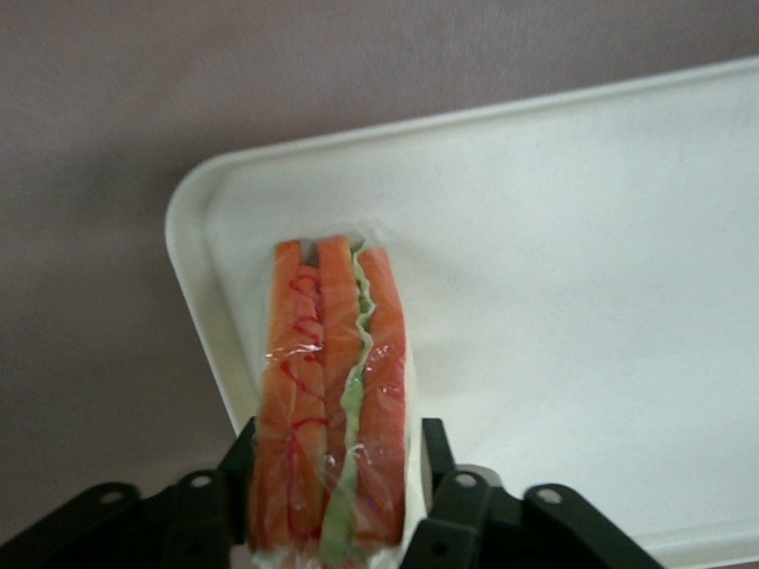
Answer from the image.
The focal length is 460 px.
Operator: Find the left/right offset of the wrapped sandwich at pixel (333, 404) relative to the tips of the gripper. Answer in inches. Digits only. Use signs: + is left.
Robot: 0.1
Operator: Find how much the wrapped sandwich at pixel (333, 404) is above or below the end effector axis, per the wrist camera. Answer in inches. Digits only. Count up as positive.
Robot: 0.9
